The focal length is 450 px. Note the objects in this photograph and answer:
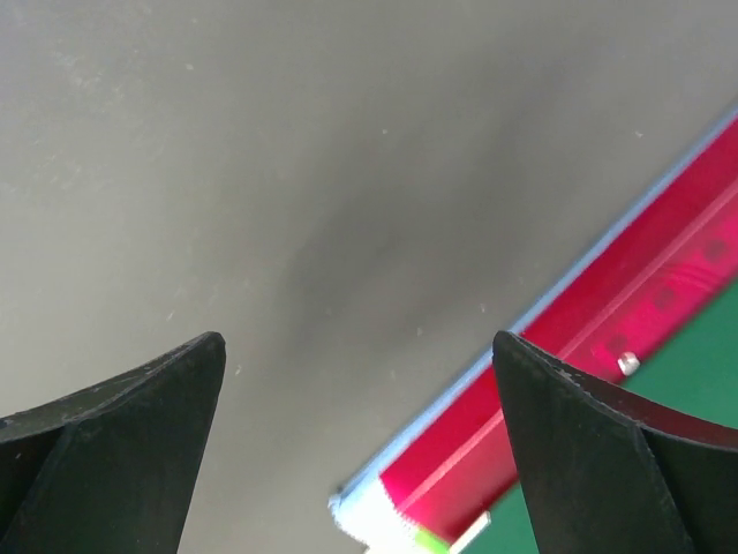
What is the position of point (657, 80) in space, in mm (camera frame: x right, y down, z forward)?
(103, -72, 160)

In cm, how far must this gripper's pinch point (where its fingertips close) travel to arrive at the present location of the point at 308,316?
4.3

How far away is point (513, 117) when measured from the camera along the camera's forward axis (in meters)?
0.164

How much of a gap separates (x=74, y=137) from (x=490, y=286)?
0.557ft

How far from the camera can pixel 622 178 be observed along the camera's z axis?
0.169 metres

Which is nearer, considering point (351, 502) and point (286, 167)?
point (286, 167)

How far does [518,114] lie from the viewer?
0.164 m

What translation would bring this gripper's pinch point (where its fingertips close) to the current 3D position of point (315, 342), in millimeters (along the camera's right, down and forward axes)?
(-19, 5, 40)

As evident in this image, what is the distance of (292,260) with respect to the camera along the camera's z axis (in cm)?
18.0

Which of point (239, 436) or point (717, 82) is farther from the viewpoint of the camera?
point (239, 436)

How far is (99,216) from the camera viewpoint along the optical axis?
0.176 metres

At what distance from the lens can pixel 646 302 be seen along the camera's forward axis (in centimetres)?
16.9

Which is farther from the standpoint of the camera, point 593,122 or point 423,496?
point 423,496

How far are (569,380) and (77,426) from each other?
9.7 centimetres

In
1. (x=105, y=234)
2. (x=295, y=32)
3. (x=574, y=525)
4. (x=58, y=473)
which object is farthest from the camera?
(x=105, y=234)

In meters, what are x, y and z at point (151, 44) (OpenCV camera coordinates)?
(-0.077, -0.084, 0.159)

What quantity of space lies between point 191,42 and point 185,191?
2.07 inches

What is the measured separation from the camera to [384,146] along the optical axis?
6.59 inches

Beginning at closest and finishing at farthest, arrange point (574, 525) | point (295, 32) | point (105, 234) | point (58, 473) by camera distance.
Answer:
point (58, 473) < point (574, 525) < point (295, 32) < point (105, 234)

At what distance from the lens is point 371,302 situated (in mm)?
184

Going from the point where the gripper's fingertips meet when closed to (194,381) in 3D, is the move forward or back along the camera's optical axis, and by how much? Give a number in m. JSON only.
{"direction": "back", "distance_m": 0.027}

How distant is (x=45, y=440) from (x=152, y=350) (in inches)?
5.18

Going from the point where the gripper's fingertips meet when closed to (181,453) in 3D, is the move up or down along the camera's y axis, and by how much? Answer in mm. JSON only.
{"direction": "down", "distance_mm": 24}

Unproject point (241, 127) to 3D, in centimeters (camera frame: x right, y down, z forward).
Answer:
(-4.7, -5.7, 16.6)

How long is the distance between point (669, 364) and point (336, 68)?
0.554ft

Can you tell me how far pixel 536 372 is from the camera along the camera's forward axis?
4.45 inches

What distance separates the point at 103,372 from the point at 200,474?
6.4 centimetres
